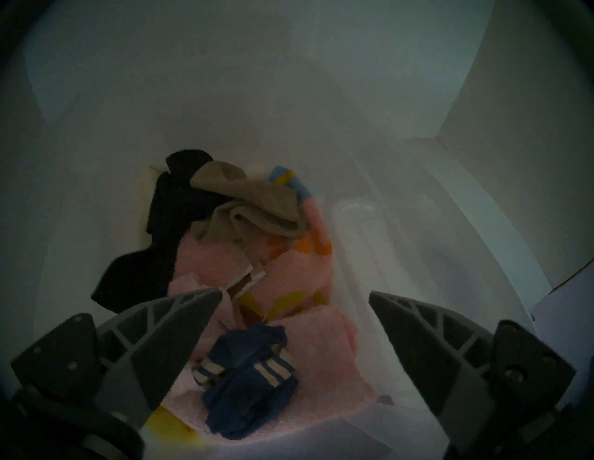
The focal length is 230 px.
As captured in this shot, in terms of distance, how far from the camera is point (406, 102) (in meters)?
0.53

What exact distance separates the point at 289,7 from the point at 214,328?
1.578 ft

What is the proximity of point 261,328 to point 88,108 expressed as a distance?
19.60 inches

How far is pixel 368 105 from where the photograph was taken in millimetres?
509

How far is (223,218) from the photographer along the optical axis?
9.83 inches

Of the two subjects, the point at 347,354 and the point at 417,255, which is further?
the point at 417,255

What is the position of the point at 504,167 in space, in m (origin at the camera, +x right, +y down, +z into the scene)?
(0.498, -0.145, 0.457)

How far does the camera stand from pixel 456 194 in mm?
491

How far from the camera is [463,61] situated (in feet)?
1.48

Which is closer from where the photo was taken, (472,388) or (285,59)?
(472,388)

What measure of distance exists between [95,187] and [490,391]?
0.58 metres

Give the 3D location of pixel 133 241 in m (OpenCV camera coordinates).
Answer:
(-0.257, 0.019, 0.332)

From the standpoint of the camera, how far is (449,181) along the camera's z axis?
52.0 centimetres

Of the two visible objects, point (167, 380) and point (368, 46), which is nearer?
point (167, 380)

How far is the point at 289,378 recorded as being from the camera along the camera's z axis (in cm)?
18.1

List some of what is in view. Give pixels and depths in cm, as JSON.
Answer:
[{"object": "navy socks", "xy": [250, 379], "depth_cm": 16.3}]

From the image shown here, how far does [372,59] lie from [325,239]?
0.41m

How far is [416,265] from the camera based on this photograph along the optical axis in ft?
1.15
